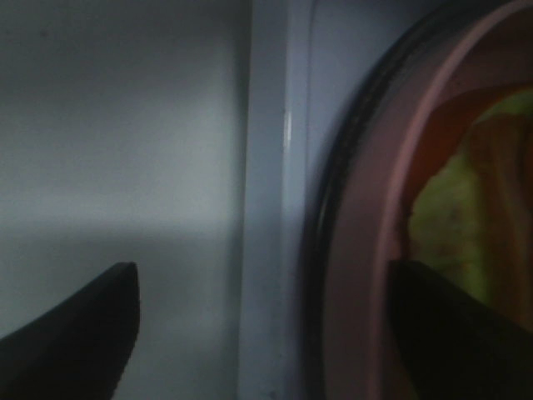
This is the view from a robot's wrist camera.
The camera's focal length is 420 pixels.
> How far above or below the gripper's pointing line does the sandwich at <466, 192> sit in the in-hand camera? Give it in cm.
2.4 centimeters up
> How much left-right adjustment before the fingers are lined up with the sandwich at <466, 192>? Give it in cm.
6.2 centimeters right
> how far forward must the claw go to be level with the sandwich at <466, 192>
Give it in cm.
approx. 1.7 centimeters
